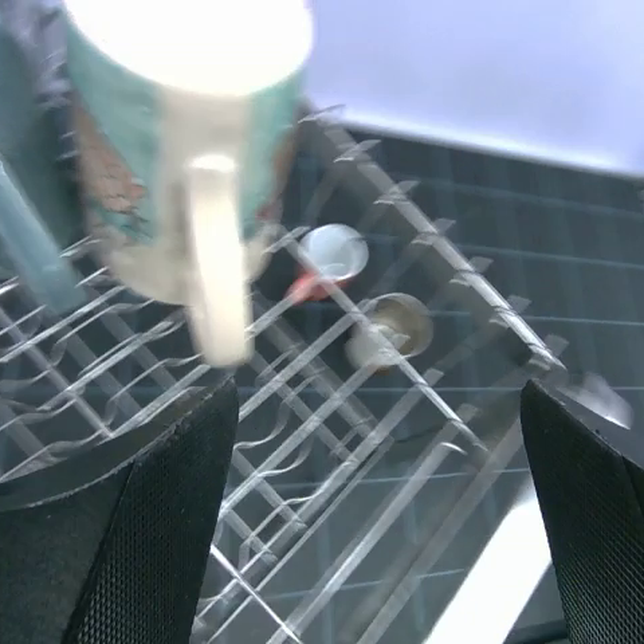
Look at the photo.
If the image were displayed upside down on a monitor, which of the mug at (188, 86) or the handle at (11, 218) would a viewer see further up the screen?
the handle

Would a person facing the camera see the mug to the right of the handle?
no

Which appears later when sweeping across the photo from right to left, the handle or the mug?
the handle

